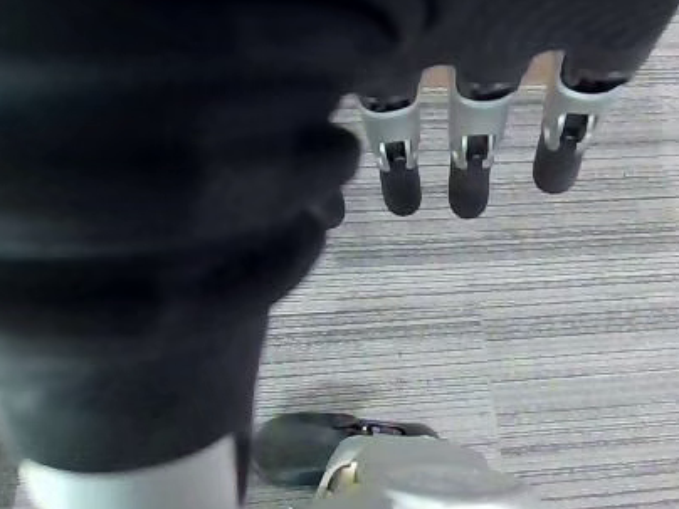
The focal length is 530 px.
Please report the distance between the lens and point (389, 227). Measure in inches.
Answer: I'd estimate 23.9 in.
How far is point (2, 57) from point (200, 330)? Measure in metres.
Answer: 0.033 m or so.
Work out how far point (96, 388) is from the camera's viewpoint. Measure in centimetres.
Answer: Roughly 6.2 cm.
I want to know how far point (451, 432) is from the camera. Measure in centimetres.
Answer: The depth is 52.6 cm.
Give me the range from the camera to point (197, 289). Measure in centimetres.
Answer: Roughly 6.2 cm from the viewpoint.
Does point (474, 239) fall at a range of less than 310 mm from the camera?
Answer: No
